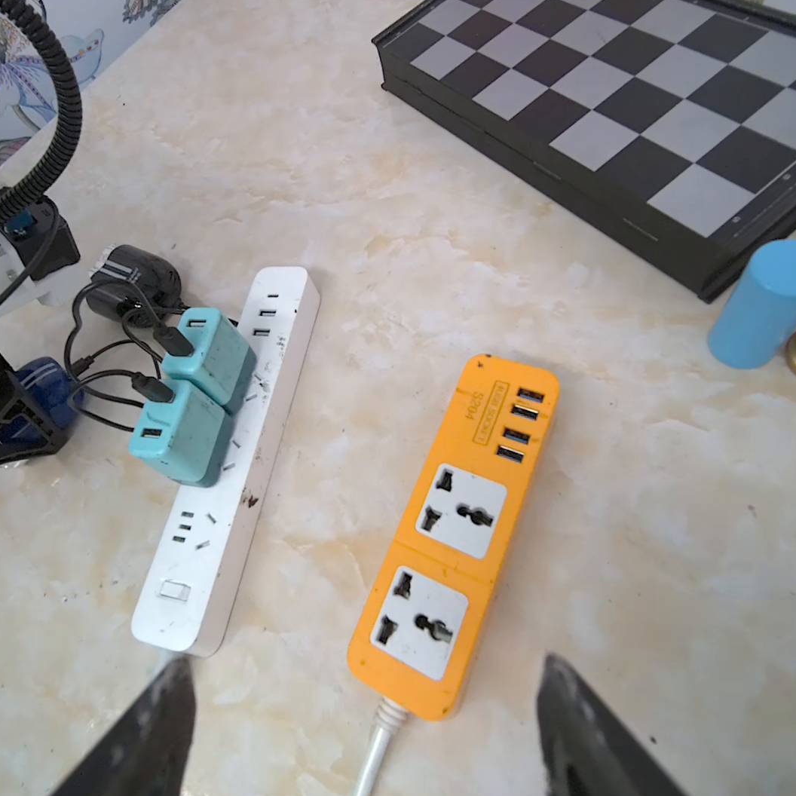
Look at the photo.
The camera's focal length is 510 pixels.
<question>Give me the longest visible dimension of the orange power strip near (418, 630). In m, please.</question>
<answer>0.158 metres.</answer>
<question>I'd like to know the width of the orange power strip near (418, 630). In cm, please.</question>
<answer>4.9 centimetres.</answer>
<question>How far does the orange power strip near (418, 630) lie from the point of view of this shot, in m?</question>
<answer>0.217 metres.</answer>
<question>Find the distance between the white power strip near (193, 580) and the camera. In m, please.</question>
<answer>0.259 metres.</answer>
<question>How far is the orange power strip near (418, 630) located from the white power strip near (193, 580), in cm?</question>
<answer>11.9 centimetres.</answer>
